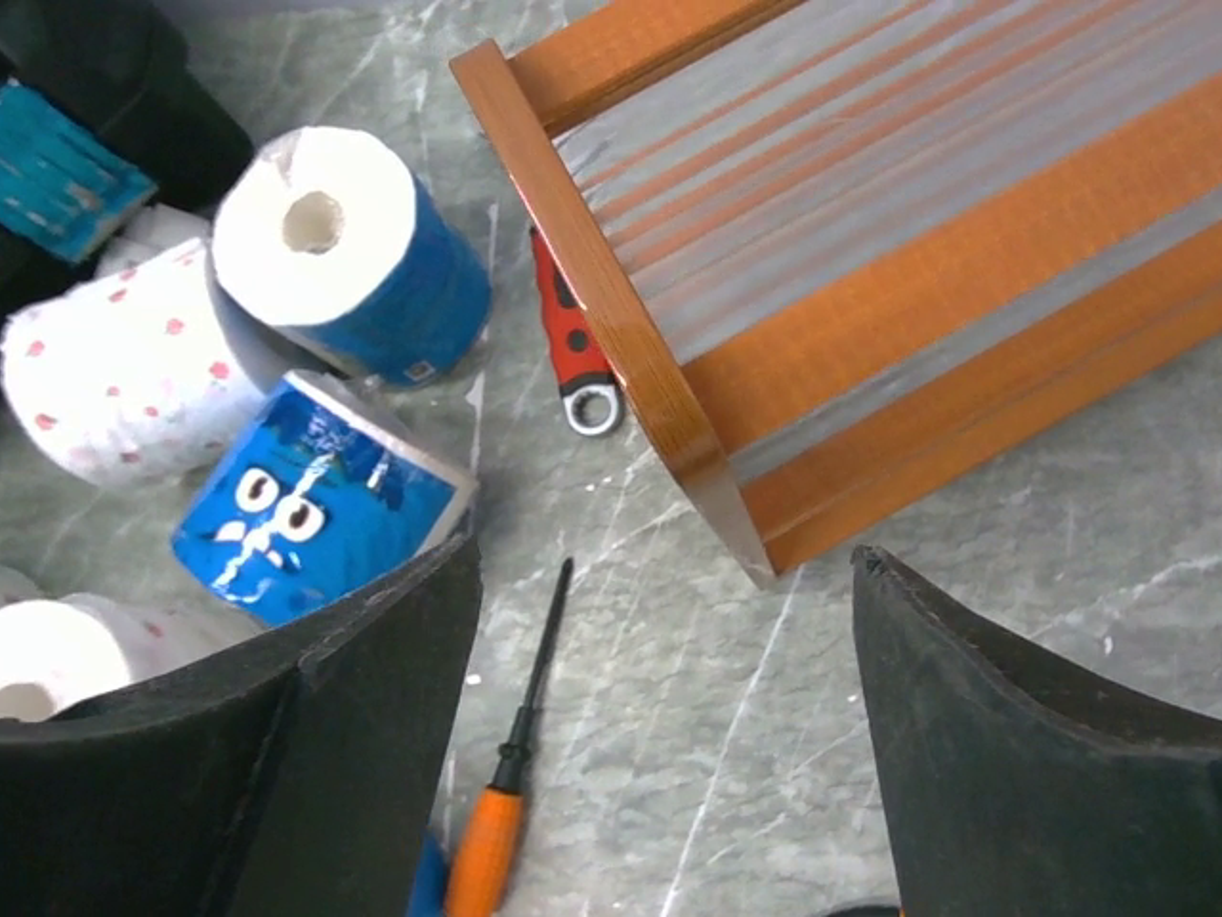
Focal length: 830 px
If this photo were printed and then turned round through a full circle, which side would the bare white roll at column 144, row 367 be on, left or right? left
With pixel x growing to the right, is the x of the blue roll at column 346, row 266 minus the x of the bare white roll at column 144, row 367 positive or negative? positive
